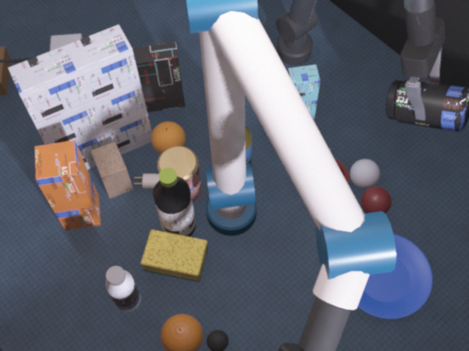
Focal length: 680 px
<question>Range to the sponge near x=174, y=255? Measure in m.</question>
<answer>Around 1.22 m.</answer>
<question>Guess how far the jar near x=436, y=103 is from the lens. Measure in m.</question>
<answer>The camera is 1.18 m from the jar near x=436, y=103.</answer>
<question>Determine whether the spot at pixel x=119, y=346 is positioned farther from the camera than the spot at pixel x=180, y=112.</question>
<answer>No</answer>
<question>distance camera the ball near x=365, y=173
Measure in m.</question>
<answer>Looks like 1.27 m.</answer>
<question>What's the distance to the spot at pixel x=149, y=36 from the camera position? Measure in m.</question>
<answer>It's 1.51 m away.</answer>
